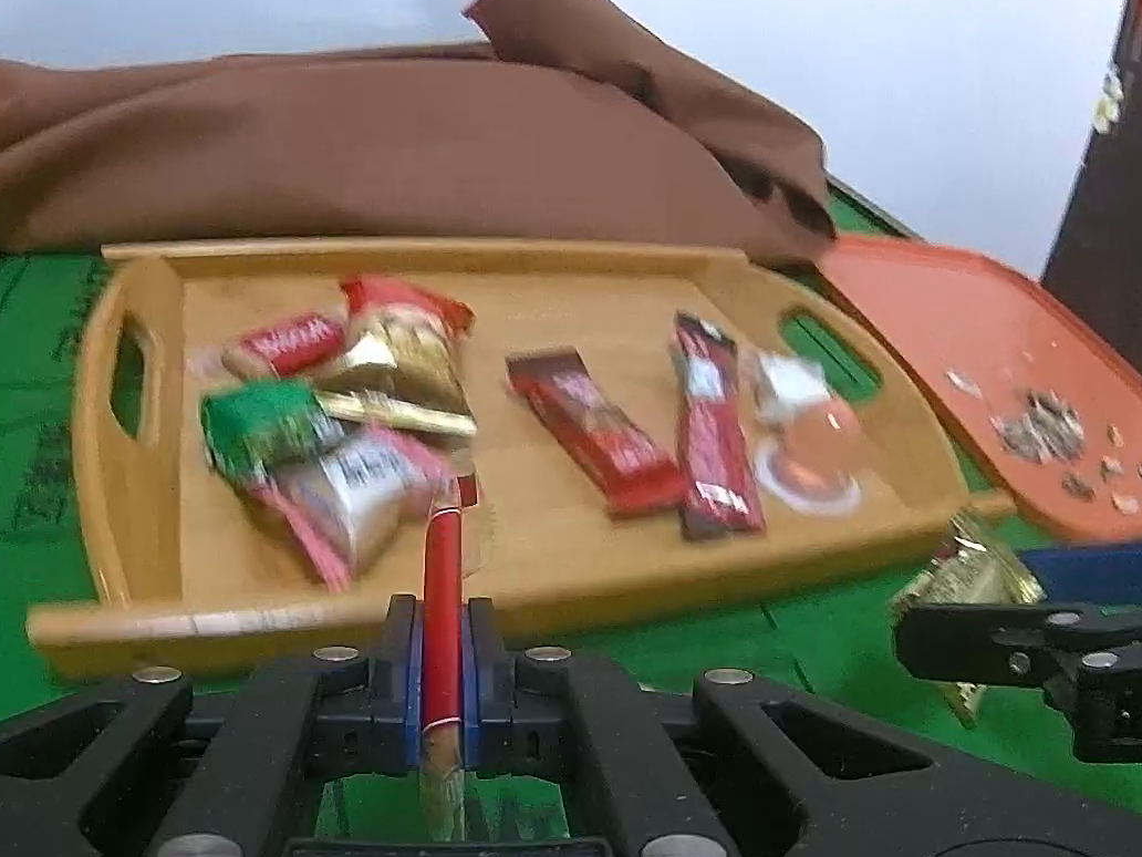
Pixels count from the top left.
The span of the red snack packet at (639, 479) from edge to edge is 0.03 m.
